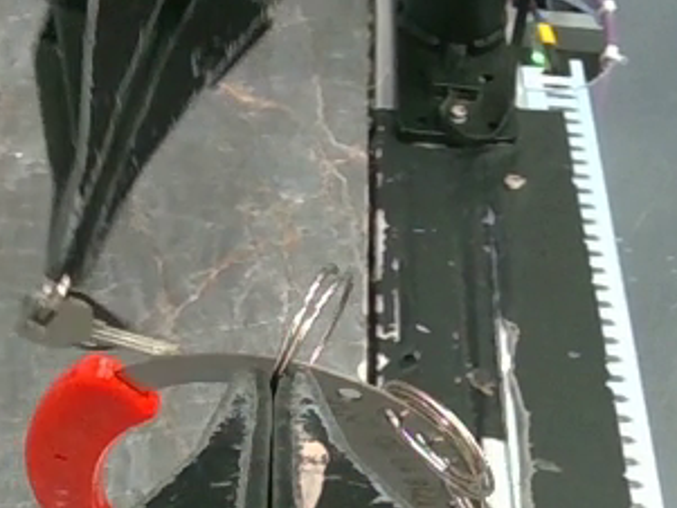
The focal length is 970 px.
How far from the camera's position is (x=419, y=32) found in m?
0.591

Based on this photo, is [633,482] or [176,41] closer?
[176,41]

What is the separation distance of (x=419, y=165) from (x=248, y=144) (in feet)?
0.318

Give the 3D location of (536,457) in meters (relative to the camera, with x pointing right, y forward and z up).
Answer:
(0.089, 0.443, -0.092)

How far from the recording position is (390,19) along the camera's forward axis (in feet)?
2.046

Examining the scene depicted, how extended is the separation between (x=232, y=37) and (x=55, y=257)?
0.272 feet

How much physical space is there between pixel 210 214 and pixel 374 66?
155 mm

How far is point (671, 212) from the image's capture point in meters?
0.545

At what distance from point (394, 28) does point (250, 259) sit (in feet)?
0.645

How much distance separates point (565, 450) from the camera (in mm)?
446

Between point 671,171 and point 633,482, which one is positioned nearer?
point 633,482

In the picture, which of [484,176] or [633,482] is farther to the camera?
[484,176]

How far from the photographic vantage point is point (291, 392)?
13.0 centimetres

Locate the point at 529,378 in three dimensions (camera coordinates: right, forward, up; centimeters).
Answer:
(9.0, 46.9, -6.0)

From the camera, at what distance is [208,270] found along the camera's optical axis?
0.493 meters

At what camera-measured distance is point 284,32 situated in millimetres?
611

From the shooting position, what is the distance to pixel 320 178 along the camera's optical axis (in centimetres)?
53.9
